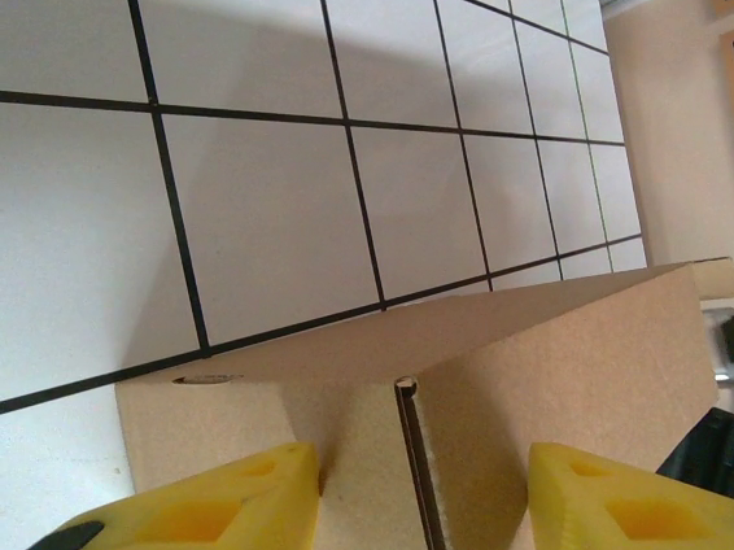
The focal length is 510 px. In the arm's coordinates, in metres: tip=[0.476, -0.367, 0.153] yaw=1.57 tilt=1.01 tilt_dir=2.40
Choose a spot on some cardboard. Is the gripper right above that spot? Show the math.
Cardboard: pixel (591, 363)
Spot straight below the gripper: (420, 466)
Offset right in the image ≈ 0.048 m
Offset up in the image ≈ 0.020 m
Image right, in the arm's axes = (cos(yaw), sin(yaw)) = (cos(1.57), sin(1.57)) = (0.001, 1.000)
Image up, in the arm's axes = (-sin(yaw), cos(yaw)) = (-1.000, 0.001)
Move = offset right · image right + offset up · image up = 0.048 · (0.001, 1.000) + 0.020 · (-1.000, 0.001) = (-0.020, 0.048) m
Goal = tip + move = (0.476, -0.367) + (-0.020, 0.048) = (0.456, -0.319) m
Distance to move = √((-0.020)² + 0.048²) = 0.052 m
Lined up (within 0.02 m)? 0.052 ≥ 0.02, so no
